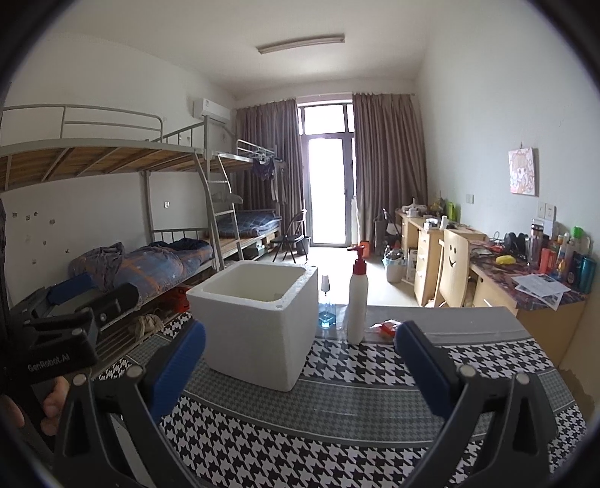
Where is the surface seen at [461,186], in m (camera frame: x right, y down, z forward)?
(1.729, -0.643, 1.988)

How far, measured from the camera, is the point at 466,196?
188.4 centimetres

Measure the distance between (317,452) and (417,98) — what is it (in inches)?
175.59

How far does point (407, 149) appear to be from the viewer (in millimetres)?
3314

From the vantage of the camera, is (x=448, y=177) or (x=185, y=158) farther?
(x=448, y=177)

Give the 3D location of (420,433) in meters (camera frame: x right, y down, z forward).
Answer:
(0.167, 0.257, 0.202)

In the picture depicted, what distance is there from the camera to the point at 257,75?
312.6 cm

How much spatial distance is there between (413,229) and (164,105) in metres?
3.62

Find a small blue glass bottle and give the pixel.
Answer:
(326,312)

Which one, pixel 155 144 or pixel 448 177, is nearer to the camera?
pixel 155 144

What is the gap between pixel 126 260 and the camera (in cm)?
119.8

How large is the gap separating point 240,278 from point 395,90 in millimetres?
4211

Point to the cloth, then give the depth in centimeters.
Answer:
(337, 433), 23.3 centimeters

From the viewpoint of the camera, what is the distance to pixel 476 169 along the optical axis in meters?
1.58

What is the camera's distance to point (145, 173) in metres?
2.22

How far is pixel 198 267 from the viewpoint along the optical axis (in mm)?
1844

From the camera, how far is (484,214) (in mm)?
1512

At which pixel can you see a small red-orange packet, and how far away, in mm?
(388, 327), 445 mm

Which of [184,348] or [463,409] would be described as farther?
[184,348]

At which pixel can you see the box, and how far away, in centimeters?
(258,323), 28.9 centimeters

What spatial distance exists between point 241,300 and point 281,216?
12.249ft
